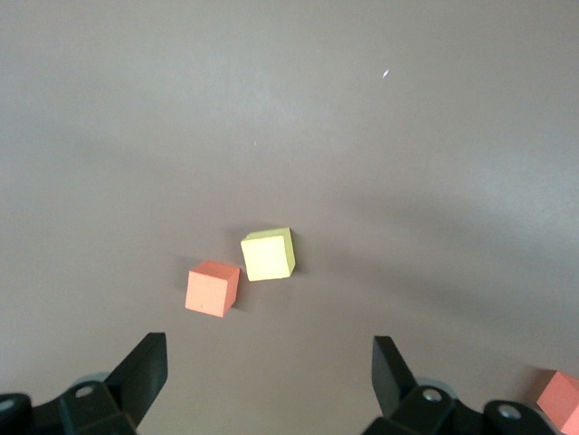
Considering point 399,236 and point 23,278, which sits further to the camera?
point 23,278

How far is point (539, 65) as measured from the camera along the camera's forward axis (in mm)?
453

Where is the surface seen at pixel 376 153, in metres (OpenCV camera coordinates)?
(0.121, -0.097, 0.503)

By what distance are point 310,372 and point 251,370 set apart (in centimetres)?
10.1

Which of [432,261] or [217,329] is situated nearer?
[432,261]

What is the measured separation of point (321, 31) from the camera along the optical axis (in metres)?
0.482

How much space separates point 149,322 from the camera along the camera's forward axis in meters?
0.611

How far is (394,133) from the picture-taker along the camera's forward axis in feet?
1.622

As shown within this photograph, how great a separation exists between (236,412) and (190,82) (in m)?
0.559

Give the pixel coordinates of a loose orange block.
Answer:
(212, 288)

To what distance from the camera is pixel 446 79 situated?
0.472 metres

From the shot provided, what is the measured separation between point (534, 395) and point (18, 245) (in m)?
0.894

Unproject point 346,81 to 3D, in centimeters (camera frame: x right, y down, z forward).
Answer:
(7.7, -19.6, 49.0)

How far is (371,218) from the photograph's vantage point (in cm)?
52.2

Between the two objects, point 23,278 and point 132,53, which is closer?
point 132,53

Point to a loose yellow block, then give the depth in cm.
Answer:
(268,256), 49.4 cm

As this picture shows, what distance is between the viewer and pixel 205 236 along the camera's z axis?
1.854 feet

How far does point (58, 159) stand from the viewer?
0.575 m

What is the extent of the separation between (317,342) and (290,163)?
29.1 centimetres
